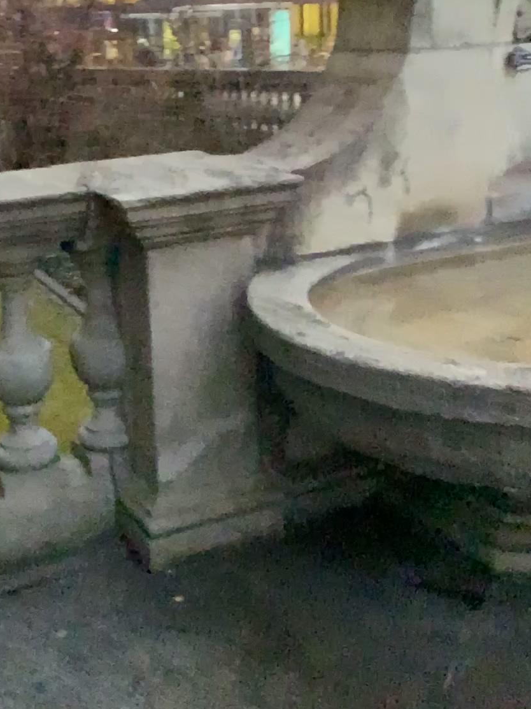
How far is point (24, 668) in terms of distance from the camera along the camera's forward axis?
2464mm

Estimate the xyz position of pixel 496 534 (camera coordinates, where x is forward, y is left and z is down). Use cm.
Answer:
(287, -62, 48)

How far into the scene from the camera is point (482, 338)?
316cm

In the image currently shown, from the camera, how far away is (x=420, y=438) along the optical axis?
217cm

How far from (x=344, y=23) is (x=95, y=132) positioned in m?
0.82

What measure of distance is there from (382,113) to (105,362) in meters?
1.07

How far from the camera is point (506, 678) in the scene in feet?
7.98

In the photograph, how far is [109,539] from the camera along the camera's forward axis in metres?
2.97

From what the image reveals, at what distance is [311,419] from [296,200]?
2.18 feet

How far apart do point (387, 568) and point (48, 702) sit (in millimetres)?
968

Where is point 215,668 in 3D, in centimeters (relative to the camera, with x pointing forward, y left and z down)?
(247, 12, 73)

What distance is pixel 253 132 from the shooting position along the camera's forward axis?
2.94 m

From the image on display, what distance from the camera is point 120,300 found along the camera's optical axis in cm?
282

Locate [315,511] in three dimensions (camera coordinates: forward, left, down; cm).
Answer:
(304, -14, 45)

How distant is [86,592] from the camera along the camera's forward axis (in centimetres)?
276

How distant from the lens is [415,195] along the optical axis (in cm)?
302
